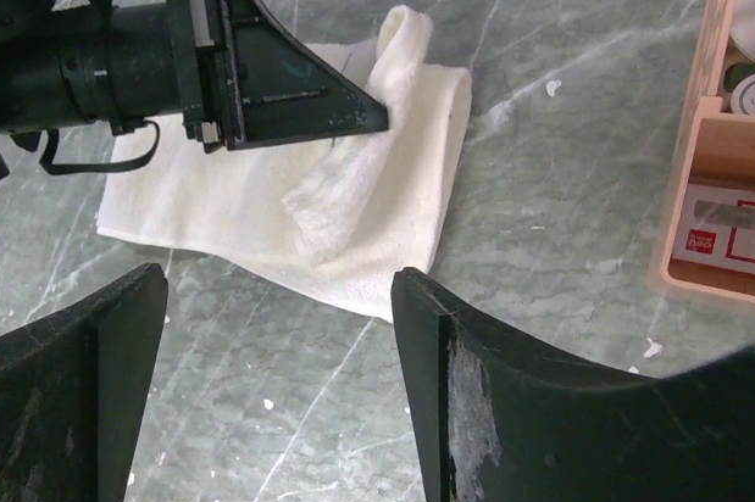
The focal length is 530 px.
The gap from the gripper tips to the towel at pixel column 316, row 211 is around 16 cm.
